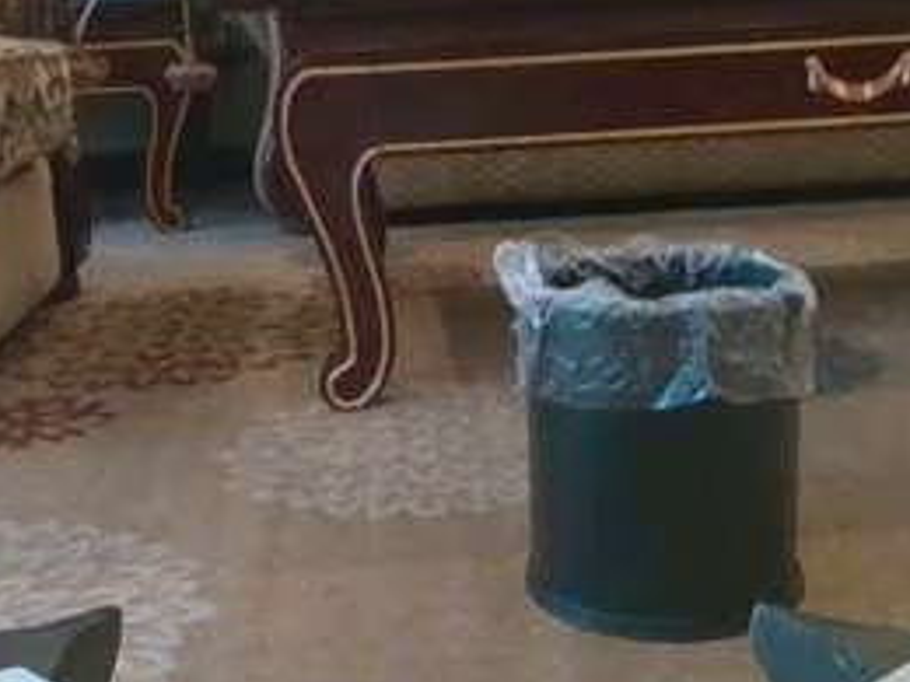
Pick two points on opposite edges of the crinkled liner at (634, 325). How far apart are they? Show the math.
Physical size ≈ 22.3 cm
Endpoints: (516, 325), (813, 325)
Size in pixels = 813 − 516 = 297 px
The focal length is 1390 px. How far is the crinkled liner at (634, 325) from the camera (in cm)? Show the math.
Distance from the camera = focal length × physical size / size in pixels = 1390 × 22.3 / 297 = 104.4 cm
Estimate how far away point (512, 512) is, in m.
1.334
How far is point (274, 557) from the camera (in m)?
1.260
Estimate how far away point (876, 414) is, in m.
1.542
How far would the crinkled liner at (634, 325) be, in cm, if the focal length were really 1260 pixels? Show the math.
Distance from the camera = focal length × physical size / size in pixels = 1260 × 22.3 / 297 = 94.6 cm
